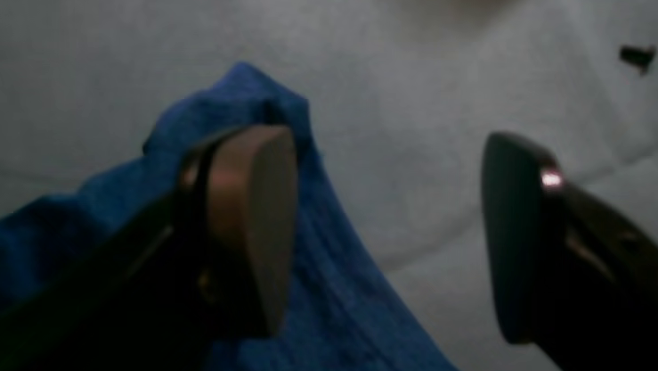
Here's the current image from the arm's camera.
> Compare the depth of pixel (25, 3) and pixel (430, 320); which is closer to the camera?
Pixel (430, 320).
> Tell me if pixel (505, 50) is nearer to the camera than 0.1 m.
No.
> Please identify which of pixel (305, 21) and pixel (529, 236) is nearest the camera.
Pixel (529, 236).
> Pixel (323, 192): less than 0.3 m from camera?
Yes.
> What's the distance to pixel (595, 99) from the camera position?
0.215 m.
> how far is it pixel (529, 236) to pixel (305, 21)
0.180 m.
